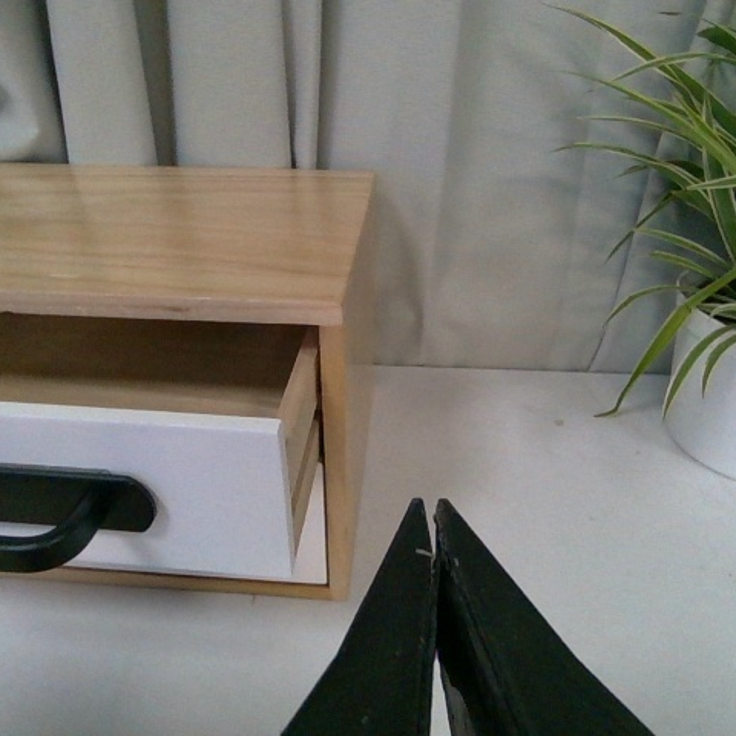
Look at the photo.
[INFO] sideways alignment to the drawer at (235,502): left: 2 in
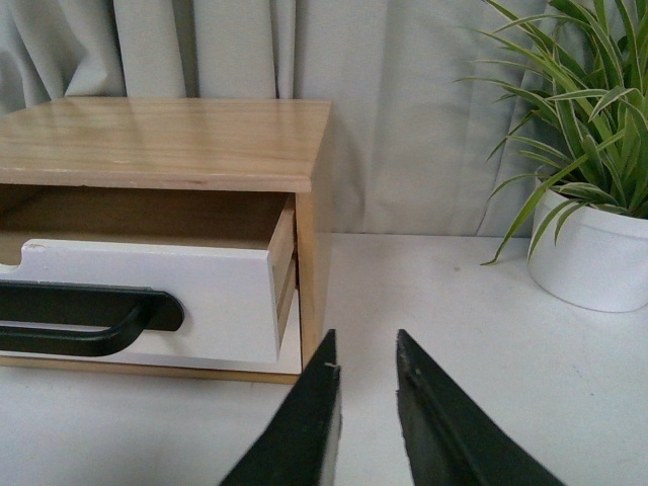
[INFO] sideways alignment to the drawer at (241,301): left: 2 in
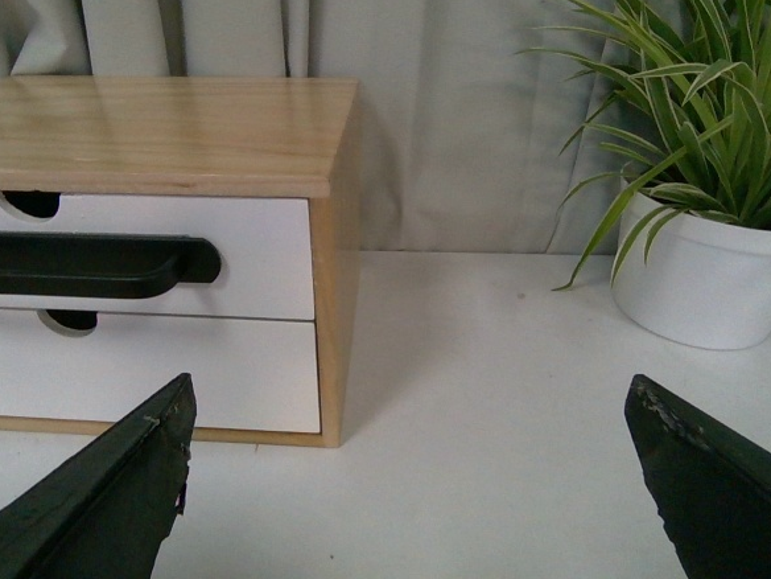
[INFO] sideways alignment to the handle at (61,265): left: 7 in
